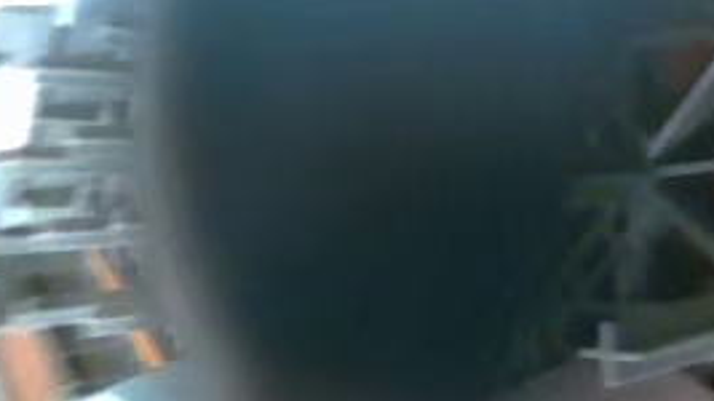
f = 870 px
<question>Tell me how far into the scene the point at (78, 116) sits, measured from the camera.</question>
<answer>~0.455 m</answer>
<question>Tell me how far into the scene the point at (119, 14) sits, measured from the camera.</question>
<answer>~0.424 m</answer>
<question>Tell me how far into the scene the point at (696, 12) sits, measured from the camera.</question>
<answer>~0.251 m</answer>
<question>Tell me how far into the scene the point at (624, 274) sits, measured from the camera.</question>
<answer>~0.266 m</answer>
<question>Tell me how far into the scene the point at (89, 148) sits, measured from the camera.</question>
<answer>~0.470 m</answer>
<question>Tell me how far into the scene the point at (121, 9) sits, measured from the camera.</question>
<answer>~0.422 m</answer>
